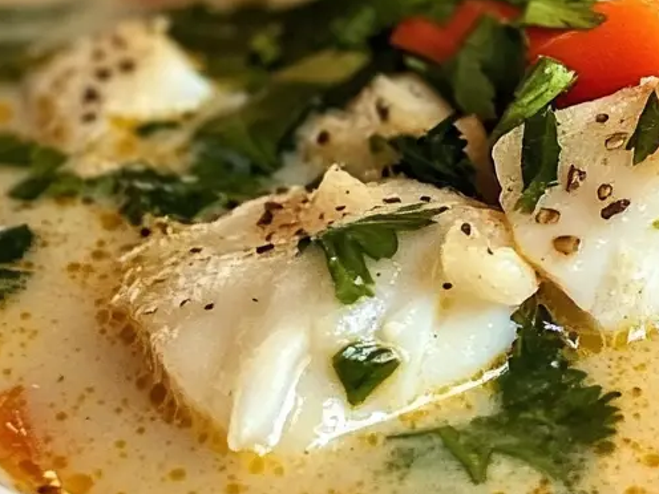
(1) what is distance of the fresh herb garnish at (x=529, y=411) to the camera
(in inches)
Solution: 10.2 inches.
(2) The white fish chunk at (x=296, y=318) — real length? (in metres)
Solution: 0.040 metres.
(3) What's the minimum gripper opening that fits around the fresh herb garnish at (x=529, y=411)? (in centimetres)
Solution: 2.1 centimetres.
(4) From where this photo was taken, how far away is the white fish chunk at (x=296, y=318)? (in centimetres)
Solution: 25.4 centimetres.
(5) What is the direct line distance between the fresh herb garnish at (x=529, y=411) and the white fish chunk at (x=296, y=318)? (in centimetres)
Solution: 2.5 centimetres.
